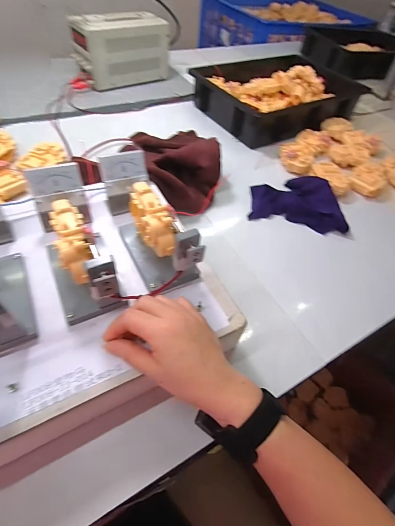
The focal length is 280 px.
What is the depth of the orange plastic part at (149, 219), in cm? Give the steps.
Endpoints: (140, 181), (166, 256)
True size ~ 9.3 cm
Size in pixels = sqrt((166 - 140)**2 + (256 - 181)**2) = 79 px
Distance from the camera = focal length * true size / size in pixels = 280 * 9.3 / 79 = 33.0 cm
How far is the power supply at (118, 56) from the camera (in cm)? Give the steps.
Endpoints: (72, 47), (168, 47)
True size ~ 28.6 cm
Size in pixels = 168 - 72 = 96 px
Distance from the camera = focal length * true size / size in pixels = 280 * 28.6 / 96 = 83.4 cm
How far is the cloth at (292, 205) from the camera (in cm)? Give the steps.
Endpoints: (251, 206), (348, 226)
True size ~ 20.1 cm
Size in pixels = sqrt((348 - 251)**2 + (226 - 206)**2) = 99 px
Distance from the camera = focal length * true size / size in pixels = 280 * 20.1 / 99 = 56.8 cm
